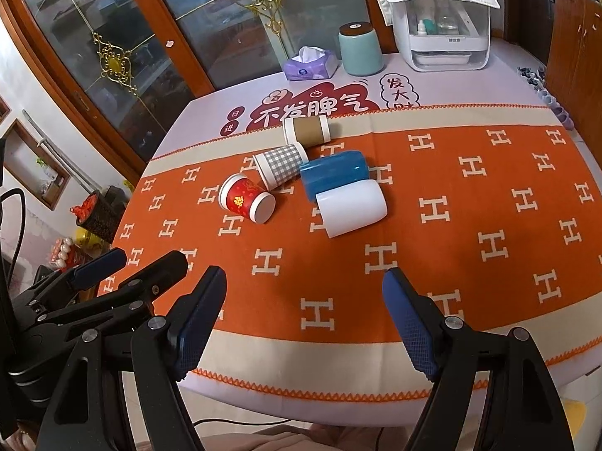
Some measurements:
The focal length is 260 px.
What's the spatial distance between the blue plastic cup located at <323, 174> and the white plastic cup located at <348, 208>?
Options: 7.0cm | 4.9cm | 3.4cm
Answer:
7.0cm
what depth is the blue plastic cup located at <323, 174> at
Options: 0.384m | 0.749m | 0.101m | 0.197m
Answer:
0.384m
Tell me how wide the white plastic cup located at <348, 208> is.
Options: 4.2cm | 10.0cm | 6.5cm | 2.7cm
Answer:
6.5cm
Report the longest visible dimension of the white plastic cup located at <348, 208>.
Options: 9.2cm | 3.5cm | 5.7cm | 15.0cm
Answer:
9.2cm
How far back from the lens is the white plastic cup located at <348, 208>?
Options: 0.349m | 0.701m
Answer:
0.349m
